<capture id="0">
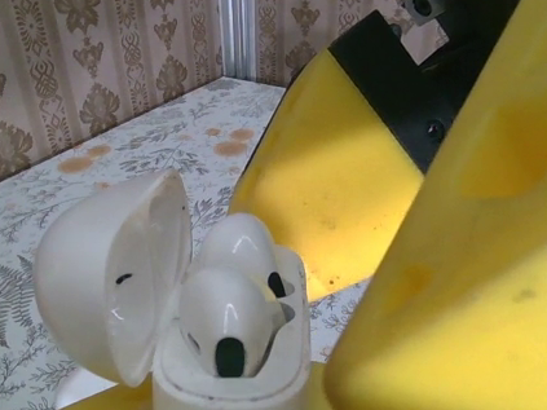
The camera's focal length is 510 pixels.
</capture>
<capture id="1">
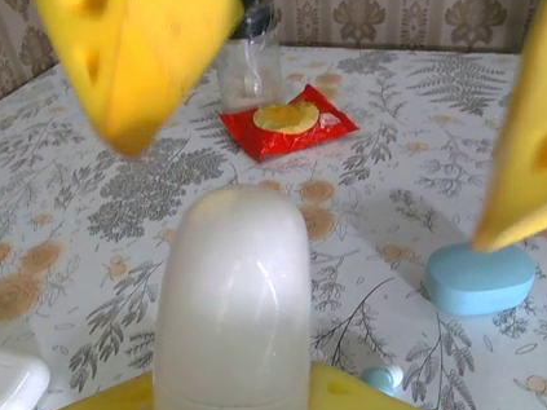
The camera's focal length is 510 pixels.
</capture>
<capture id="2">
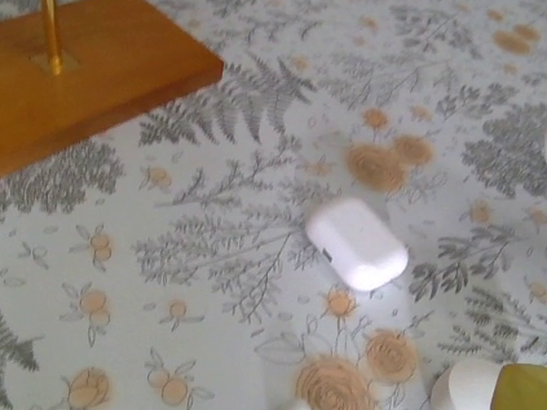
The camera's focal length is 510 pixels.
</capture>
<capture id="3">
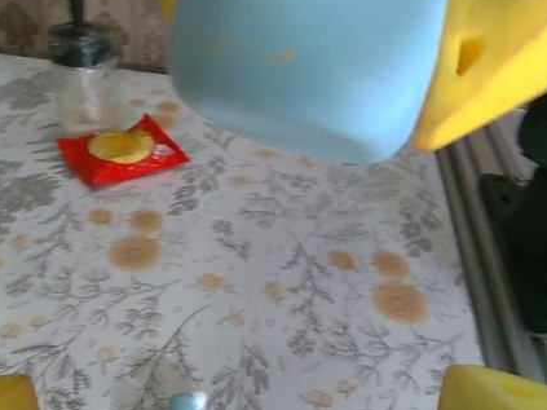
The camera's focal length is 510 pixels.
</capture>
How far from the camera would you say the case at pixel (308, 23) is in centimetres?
6.0 centimeters
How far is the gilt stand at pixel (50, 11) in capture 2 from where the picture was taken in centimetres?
30.2 centimeters
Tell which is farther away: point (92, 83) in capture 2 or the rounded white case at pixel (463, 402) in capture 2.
Point (92, 83) in capture 2
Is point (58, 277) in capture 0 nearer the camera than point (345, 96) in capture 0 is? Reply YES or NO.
YES
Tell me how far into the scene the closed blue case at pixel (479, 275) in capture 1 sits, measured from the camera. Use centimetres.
29.2 centimeters
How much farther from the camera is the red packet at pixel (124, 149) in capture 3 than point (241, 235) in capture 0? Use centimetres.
38.4 centimeters
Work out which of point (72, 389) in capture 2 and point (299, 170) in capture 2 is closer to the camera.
Point (72, 389) in capture 2
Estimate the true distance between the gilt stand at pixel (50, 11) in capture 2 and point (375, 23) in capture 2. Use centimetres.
31.8 centimeters
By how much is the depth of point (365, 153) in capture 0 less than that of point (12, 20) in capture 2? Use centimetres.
22.6 centimeters
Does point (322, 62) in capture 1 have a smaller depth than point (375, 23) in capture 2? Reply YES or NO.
NO
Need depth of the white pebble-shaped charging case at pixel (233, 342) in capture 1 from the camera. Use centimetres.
5.6 centimeters
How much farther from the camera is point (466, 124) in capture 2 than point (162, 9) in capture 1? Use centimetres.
32.8 centimeters
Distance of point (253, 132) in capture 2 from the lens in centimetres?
35.9 centimeters
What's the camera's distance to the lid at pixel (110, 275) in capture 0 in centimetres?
6.1 centimeters
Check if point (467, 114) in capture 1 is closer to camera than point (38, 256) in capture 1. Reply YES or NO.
NO
